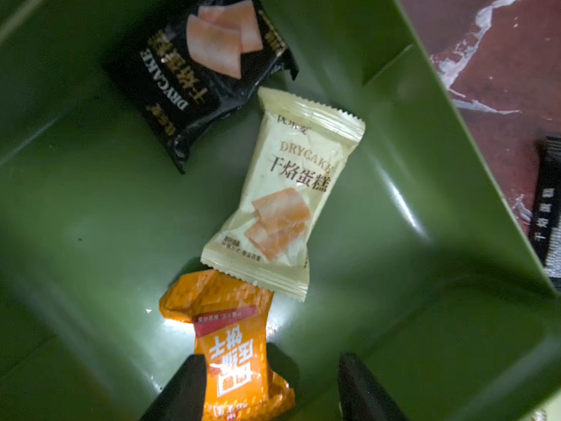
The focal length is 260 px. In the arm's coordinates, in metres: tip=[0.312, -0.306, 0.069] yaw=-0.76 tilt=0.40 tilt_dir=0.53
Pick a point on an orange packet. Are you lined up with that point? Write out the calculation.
Orange packet: pixel (209, 300)
Going straight down, the gripper lands at: (265, 327)
Gap right in the picture: about -0.026 m
Gap up in the picture: about 0.011 m
Picture right, in the arm's axes = (cos(yaw), sin(yaw)) = (cos(-0.76), sin(-0.76)) = (0.725, -0.689)
Picture up, in the arm's axes = (-sin(yaw), cos(yaw)) = (0.689, 0.725)
Move = gap right * picture right + gap up * picture up = -0.026 * (0.725, -0.689) + 0.011 * (0.689, 0.725) = (-0.011, 0.026) m
New position = tip + move = (0.312, -0.306) + (-0.011, 0.026) = (0.301, -0.280) m
Distance to move = sqrt((-0.011)^2 + 0.026^2) = 0.028 m
Lined up (within 0.02 m)? 0.028 >= 0.02, so no
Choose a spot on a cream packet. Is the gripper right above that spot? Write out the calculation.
Cream packet: pixel (309, 138)
Going straight down, the gripper lands at: (265, 327)
Gap right in the picture: about 0.021 m
Gap up in the picture: about 0.082 m
Picture right, in the arm's axes = (cos(yaw), sin(yaw)) = (cos(-0.76), sin(-0.76)) = (0.725, -0.689)
Picture up, in the arm's axes = (-sin(yaw), cos(yaw)) = (0.689, 0.725)
Move = gap right * picture right + gap up * picture up = 0.021 * (0.725, -0.689) + 0.082 * (0.689, 0.725) = (0.072, 0.045) m
New position = tip + move = (0.312, -0.306) + (0.072, 0.045) = (0.384, -0.261) m
Distance to move = sqrt(0.072^2 + 0.045^2) = 0.085 m
Lined up (within 0.02 m)? 0.085 >= 0.02, so no
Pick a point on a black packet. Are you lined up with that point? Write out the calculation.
Black packet: pixel (183, 96)
Going straight down, the gripper lands at: (265, 327)
Gap right in the picture: about -0.035 m
Gap up in the picture: about 0.098 m
Picture right, in the arm's axes = (cos(yaw), sin(yaw)) = (cos(-0.76), sin(-0.76)) = (0.725, -0.689)
Picture up, in the arm's axes = (-sin(yaw), cos(yaw)) = (0.689, 0.725)
Move = gap right * picture right + gap up * picture up = -0.035 * (0.725, -0.689) + 0.098 * (0.689, 0.725) = (0.042, 0.095) m
New position = tip + move = (0.312, -0.306) + (0.042, 0.095) = (0.354, -0.211) m
Distance to move = sqrt(0.042^2 + 0.095^2) = 0.104 m
Lined up (within 0.02 m)? 0.104 >= 0.02, so no
